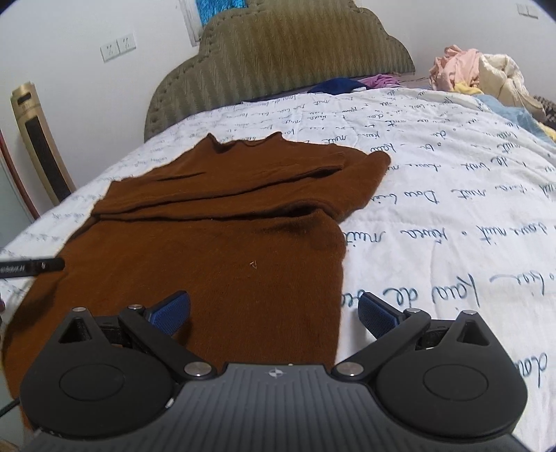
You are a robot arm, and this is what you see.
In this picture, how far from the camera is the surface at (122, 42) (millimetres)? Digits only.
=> 825
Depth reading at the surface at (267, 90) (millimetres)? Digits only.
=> 1268
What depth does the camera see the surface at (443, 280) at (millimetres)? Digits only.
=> 155
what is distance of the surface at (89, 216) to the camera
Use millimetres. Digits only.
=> 354
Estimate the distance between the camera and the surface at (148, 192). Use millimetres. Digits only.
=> 373
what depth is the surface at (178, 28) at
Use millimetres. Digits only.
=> 929
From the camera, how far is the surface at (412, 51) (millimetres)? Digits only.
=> 1620
